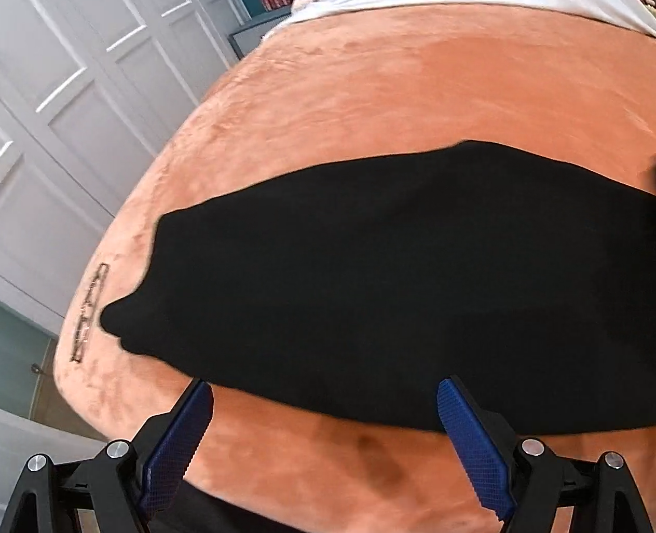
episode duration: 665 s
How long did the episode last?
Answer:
665 s
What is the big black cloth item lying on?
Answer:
It's lying on an orange plush blanket.
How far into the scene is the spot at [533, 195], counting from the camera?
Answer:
21.4 centimetres
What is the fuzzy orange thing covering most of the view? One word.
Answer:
Blanket
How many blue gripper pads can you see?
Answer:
There are two blue gripper pads.
